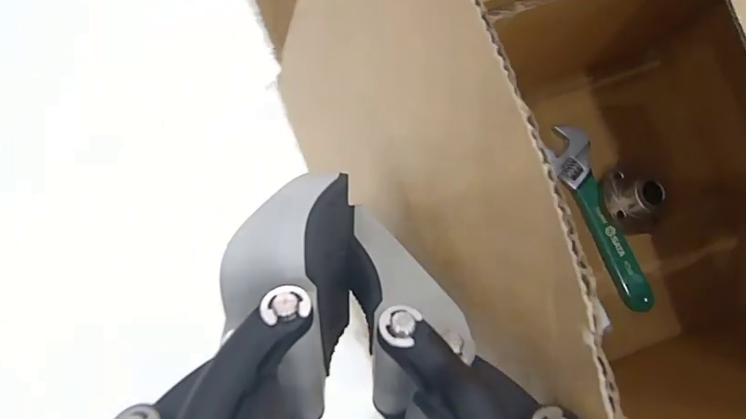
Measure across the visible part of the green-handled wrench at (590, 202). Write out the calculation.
True size ~ 15.4 cm
Opposite edges: (558, 126), (636, 311)
Apparent size = sqrt((636 - 558)**2 + (311 - 126)**2) = 201 px
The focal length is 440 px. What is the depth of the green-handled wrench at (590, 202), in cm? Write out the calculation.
Depth = focal length * true size / apparent size = 440 * 15.4 / 201 = 33.7 cm
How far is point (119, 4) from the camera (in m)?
0.367
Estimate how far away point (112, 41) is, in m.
0.363
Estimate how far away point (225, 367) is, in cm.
7.8
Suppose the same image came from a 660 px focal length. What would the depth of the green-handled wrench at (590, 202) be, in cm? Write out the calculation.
Depth = focal length * true size / apparent size = 660 * 15.4 / 201 = 50.6 cm
